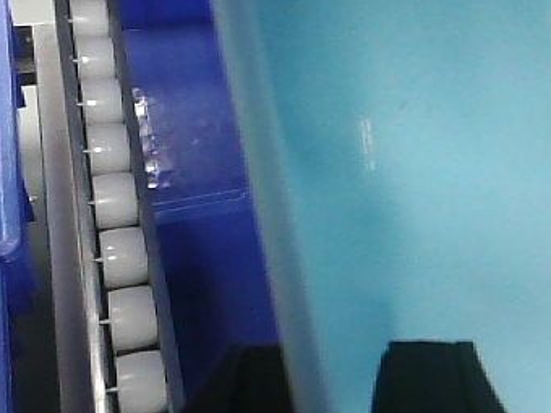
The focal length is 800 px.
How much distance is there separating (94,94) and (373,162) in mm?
355

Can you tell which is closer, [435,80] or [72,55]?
[435,80]

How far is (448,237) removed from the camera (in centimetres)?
17.2

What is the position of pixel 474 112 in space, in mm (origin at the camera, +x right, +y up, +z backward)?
(45, 21, -177)

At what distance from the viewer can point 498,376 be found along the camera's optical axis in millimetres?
169

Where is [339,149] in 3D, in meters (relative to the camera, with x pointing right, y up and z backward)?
(0.014, 0.012, -0.175)

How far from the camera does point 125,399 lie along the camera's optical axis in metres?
0.40

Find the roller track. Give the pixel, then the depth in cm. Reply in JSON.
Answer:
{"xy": [102, 190], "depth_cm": 45.8}

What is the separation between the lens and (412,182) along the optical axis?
17.4 cm

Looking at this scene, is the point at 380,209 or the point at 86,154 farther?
the point at 86,154

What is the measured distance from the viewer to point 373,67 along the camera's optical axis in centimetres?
17.8

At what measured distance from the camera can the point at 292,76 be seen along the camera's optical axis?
17.8 centimetres

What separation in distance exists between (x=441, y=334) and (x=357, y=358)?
0.02 meters

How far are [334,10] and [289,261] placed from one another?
0.06 m

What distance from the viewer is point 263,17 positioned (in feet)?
0.60

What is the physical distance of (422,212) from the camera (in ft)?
0.57

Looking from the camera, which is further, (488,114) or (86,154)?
(86,154)
